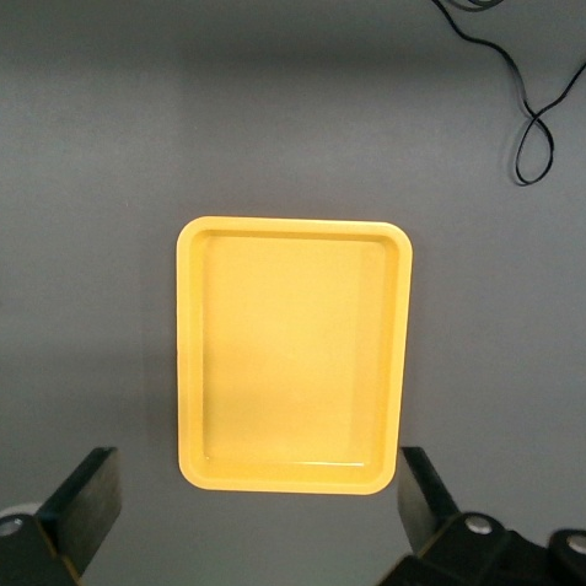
how wide would u say the tray is
A: 0.107 m B: 0.263 m C: 0.412 m D: 0.168 m
Answer: B
Tell me how far into the scene the tray sits, measured from the camera.
A: 1.124 m B: 0.570 m C: 0.289 m
Answer: B
